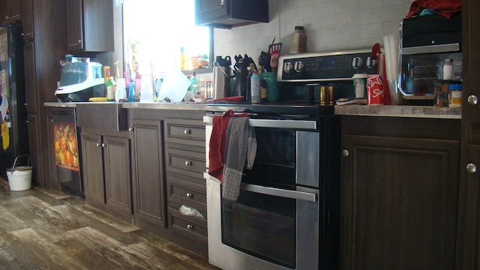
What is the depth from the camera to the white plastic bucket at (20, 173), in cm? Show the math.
Edge pixels: (19, 155), (19, 191)
Actual size parallel to the image plane ≈ 37.4 cm
Apparent size = 191 - 155 = 36 px
Focal length ≈ 440 px
Depth = focal length · actual size / apparent size = 440 · 37.4 / 36 = 457.1 cm
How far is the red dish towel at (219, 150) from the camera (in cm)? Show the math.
Edge pixels: (245, 112), (217, 179)
Actual size parallel to the image plane ≈ 36.2 cm
Apparent size = √((245 - 217)² + (179 - 112)²) = 73 px
Depth = focal length · actual size / apparent size = 440 · 36.2 / 73 = 218.2 cm
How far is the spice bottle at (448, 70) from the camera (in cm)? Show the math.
Edge pixels: (448, 58), (448, 80)
Actual size parallel to the image plane ≈ 8.0 cm
Apparent size = 80 - 58 = 22 px
Depth = focal length · actual size / apparent size = 440 · 8.0 / 22 = 160.0 cm
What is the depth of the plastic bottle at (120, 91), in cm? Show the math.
Edge pixels: (120, 78), (120, 101)
Actual size parallel to the image plane ≈ 21.2 cm
Apparent size = 101 - 78 = 23 px
Depth = focal length · actual size / apparent size = 440 · 21.2 / 23 = 405.6 cm
